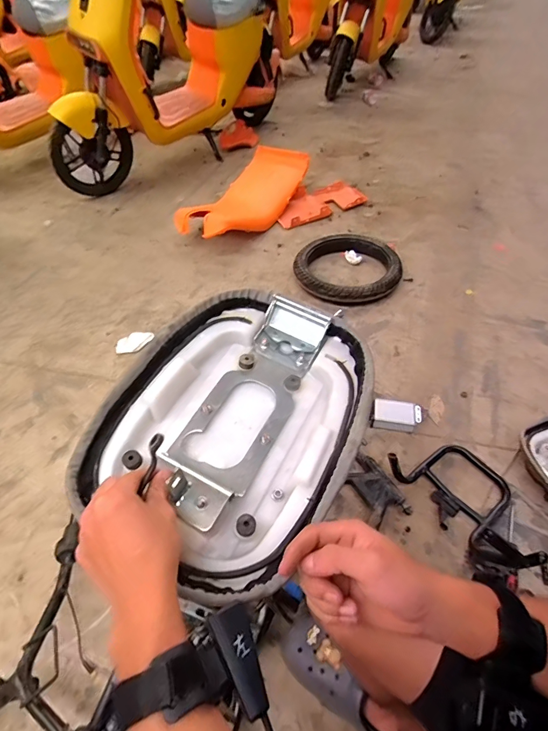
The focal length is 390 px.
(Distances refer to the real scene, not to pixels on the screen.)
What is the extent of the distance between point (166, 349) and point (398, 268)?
104.7 centimetres

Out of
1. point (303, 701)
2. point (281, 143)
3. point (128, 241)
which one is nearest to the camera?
point (303, 701)

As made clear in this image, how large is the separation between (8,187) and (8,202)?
0.253 meters

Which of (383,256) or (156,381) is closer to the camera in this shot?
(156,381)

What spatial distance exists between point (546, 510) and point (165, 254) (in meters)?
1.415

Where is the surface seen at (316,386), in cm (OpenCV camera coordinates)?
(5.4, 2.7, 50.0)

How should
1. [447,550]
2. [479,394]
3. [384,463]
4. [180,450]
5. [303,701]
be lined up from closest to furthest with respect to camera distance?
1. [180,450]
2. [303,701]
3. [447,550]
4. [384,463]
5. [479,394]

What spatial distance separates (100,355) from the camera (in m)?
1.202

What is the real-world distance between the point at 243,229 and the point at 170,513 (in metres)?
1.393

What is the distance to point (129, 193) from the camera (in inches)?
77.02

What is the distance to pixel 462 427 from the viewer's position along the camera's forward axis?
0.977m

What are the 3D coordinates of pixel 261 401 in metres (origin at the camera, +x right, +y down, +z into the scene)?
(-0.016, 0.045, 0.485)

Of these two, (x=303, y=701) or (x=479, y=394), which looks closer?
(x=303, y=701)

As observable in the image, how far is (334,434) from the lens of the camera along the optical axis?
441 millimetres

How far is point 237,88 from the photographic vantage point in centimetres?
208.7

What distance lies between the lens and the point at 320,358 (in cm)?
50.6

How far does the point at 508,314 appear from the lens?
1259 millimetres

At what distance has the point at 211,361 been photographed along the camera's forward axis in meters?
0.520

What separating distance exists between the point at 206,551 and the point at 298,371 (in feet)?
0.769

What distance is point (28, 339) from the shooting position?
124.5 centimetres

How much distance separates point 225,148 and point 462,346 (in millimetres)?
1809

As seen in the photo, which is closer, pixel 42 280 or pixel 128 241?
pixel 42 280

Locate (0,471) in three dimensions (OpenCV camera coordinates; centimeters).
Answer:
(-66.5, 25.7, 95.8)
